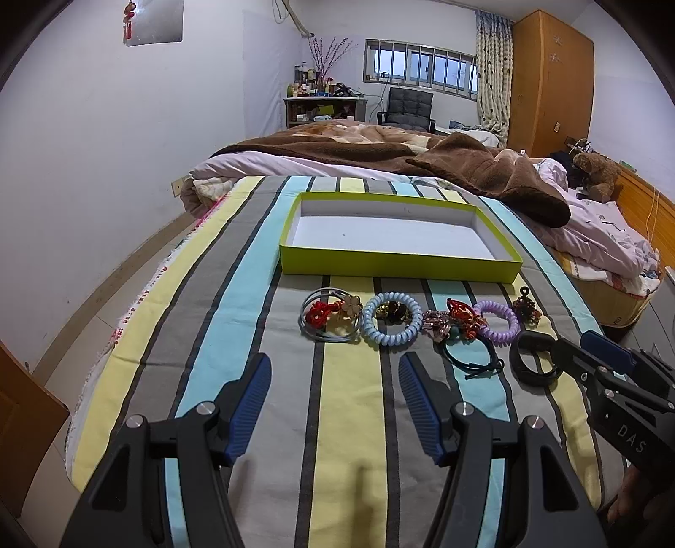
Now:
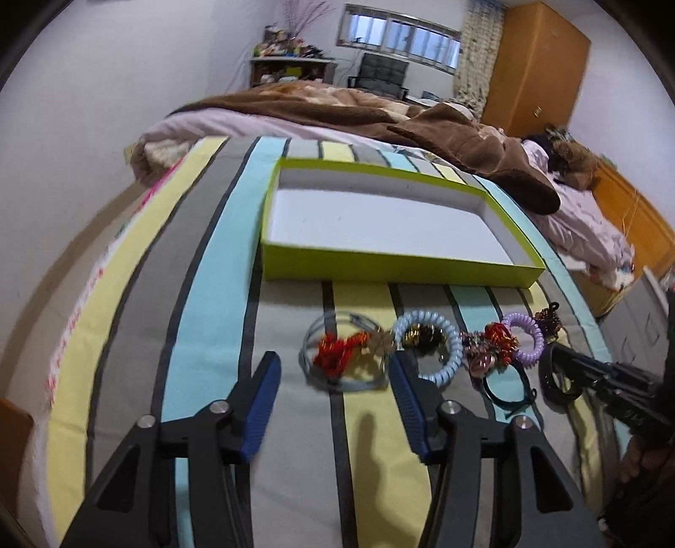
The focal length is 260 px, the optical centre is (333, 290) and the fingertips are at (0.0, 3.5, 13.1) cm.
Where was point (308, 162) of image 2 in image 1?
[326, 194]
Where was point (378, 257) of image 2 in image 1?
[367, 254]
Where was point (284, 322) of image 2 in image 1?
[293, 299]
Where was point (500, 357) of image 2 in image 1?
[463, 330]
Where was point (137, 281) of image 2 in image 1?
[193, 274]
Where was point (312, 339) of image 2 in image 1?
[308, 306]
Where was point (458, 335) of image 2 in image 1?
[420, 308]
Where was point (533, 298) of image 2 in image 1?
[515, 291]
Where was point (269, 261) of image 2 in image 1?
[285, 260]
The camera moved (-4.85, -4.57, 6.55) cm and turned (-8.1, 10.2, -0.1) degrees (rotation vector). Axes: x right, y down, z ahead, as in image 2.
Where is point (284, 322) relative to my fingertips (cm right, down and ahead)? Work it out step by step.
In image 1: (293, 299)
Lens distortion: small
Without the rotation = (293, 299) rotated by (8.1, -10.2, 0.1) degrees = (243, 261)
Disparity in y = 261 − 322 = -61 px
Pixels from centre = 261 − 290 = -29 px
Depth = (focal length × move down − pixels from centre × move ahead) / disparity = (260 × (-4.57) − (-29) × 6.55) / (-61) = (-1188.2 − (-189.95)) / (-61) = -998.25 / (-61) = 16.4 cm
Right of the camera = (x − centre x) × depth / focal length = (284 − 333) × 16.4 / 260 = -3.1 cm
Down from the camera = (y − centre y) × depth / focal length = (322 − 290) × 16.4 / 260 = 2.0 cm
From the fingertips = (right, down, depth) − fingertips = (-3.1, 2.0, 16.4) − (0.0, 3.5, 13.1) = (-3.1, -1.5, 3.3) cm
Between the fingers? no
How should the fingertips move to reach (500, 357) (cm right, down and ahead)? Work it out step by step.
In image 1: (463, 330)
Lens distortion: too large to triangulate
Estimated depth ≈ 16.1 cm
Right of the camera ≈ 12.5 cm
Down from the camera ≈ 5.0 cm
From the fingertips = (right, down, depth) − fingertips = (12.5, 5.0, 16.1) − (0.0, 3.5, 13.1) = (12.5, 1.5, 3.0) cm
Between the fingers? no
